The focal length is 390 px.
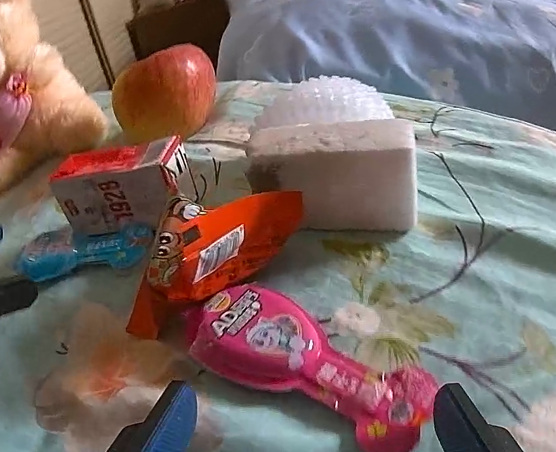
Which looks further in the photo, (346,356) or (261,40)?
(261,40)

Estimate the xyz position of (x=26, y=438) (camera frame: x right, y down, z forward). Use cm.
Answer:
(-12.0, 9.2, 13.4)

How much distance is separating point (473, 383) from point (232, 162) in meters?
0.205

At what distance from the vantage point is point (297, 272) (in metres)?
0.179

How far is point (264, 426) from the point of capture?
122mm

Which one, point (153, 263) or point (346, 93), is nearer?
point (153, 263)

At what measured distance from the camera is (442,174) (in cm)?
21.3

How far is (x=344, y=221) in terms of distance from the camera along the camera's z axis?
0.605 ft

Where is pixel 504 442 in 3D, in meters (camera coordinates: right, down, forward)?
(0.052, 0.048, 0.069)

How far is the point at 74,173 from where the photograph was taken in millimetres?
216

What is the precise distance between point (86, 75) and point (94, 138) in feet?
4.200

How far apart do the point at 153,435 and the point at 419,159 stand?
0.209 meters

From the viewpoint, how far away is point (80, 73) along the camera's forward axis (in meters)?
1.312

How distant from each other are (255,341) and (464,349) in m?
0.079

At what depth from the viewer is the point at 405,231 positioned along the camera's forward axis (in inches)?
7.21

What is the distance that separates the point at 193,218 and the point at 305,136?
0.065 metres

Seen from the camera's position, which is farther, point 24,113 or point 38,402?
point 24,113

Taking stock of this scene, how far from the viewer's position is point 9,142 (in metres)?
0.341

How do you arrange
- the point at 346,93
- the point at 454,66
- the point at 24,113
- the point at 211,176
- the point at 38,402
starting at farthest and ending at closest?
the point at 454,66
the point at 24,113
the point at 211,176
the point at 346,93
the point at 38,402

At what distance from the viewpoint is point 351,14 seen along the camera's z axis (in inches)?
16.55

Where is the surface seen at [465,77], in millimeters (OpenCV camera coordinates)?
(216, -184, 404)

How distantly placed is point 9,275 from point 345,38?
15.87 inches

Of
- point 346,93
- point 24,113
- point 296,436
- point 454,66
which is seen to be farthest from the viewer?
point 454,66
